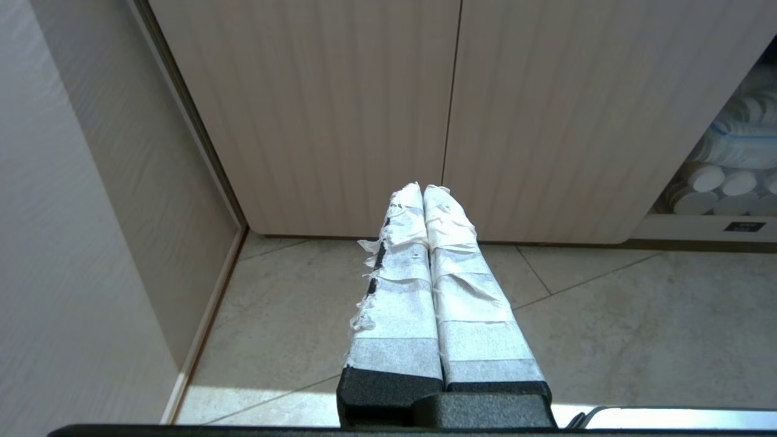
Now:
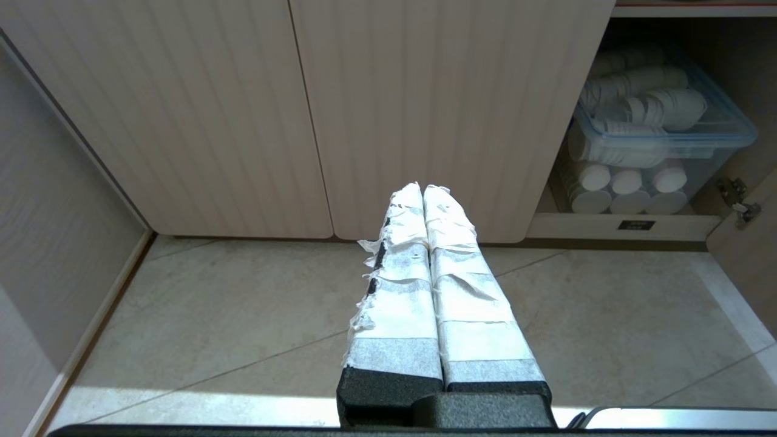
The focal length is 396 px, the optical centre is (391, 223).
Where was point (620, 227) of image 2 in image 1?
[727, 228]
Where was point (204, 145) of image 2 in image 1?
[330, 143]
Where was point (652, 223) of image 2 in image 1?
[761, 225]
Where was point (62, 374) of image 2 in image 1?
[182, 373]
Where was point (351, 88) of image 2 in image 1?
[498, 88]
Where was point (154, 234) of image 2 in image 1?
[245, 233]
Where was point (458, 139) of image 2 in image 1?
[591, 140]
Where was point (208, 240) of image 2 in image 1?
[300, 240]
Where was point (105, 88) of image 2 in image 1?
[245, 85]
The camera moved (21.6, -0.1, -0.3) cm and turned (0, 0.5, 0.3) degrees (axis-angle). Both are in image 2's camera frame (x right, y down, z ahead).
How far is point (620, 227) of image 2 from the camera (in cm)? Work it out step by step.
Same point in image 1: (727, 228)
Lens distortion: small
Without the rotation = (727, 228) rotated by (0, -0.5, -0.3) degrees = (721, 226)
Disparity in x = 721 - 620 = 101 px
Pixels from centre = 721 - 391 = 330 px
Depth = (focal length · move right - pixels from centre · move ahead) / disparity = (396 · 21.6 - 330 · (-0.3)) / 101 = (8553.6 - (-99)) / 101 = 8652.6 / 101 = 85.7 cm
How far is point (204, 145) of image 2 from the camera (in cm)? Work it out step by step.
Same point in image 1: (330, 143)
Lens distortion: small
Without the rotation = (330, 143) rotated by (0, -0.5, -0.3) degrees = (326, 143)
Disparity in x = 326 - 204 = 122 px
Pixels from centre = 326 - 391 = -65 px
Depth = (focal length · move right - pixels from centre · move ahead) / disparity = (396 · 21.6 - (-65) · (-0.3)) / 122 = (8553.6 - 19.5) / 122 = 8534.1 / 122 = 70.0 cm
